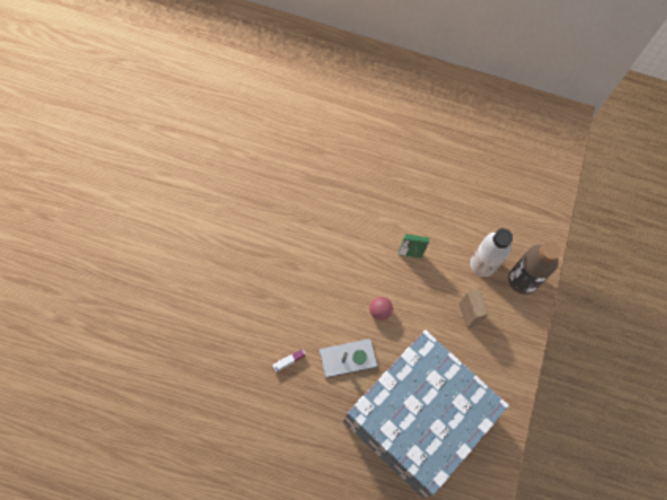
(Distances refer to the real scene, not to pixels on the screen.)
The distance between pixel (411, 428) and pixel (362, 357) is 0.16 metres.
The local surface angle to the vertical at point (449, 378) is 90 deg.
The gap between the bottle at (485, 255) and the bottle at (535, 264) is 0.02 metres.
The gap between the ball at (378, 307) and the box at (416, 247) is 0.09 metres.
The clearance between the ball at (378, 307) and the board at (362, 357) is 0.03 metres.
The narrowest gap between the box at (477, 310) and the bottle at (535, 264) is 0.08 metres.
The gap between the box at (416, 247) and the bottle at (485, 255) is 0.09 metres.
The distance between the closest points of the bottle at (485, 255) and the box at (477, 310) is 0.05 metres.
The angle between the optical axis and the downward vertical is 22 deg.
